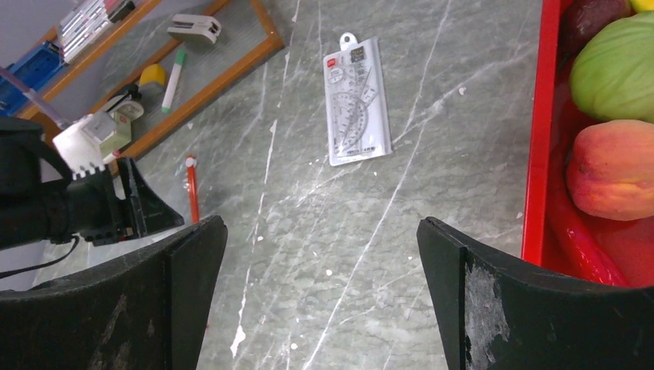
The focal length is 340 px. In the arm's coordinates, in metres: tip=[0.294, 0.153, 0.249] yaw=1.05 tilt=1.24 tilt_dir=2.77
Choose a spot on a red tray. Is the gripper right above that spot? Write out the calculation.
Red tray: at (625, 238)
Spot straight below the gripper: (420, 269)
Error right in the image ≈ 0.181 m
Error up in the image ≈ 0.020 m
Image right, in the arm's axes = (cos(yaw), sin(yaw)) = (cos(1.05), sin(1.05)) = (0.498, 0.867)
Image up, in the arm's axes = (-sin(yaw), cos(yaw)) = (-0.867, 0.498)
Move = error right · image right + error up · image up = 0.181 · (0.498, 0.867) + 0.020 · (-0.867, 0.498) = (0.073, 0.167) m
Goal = tip + move = (0.294, 0.153) + (0.073, 0.167) = (0.367, 0.320) m
Distance to move = √(0.073² + 0.167²) = 0.182 m
Lined up (within 0.02 m)? 0.182 ≥ 0.02, so no
